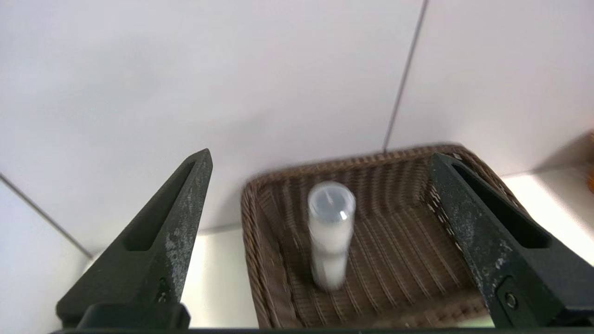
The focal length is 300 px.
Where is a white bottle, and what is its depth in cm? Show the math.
Pixel: (331, 200)
Opposite edges: (310, 236), (351, 236)
Span in the image = 351 - 310 = 41 px
Actual span: about 4.0 cm
Distance from the camera = focal length * actual span / span in the image = 300 * 4.0 / 41 = 29.3 cm
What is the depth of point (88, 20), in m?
0.214
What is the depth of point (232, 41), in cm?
24.7
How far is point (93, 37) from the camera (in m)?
0.223
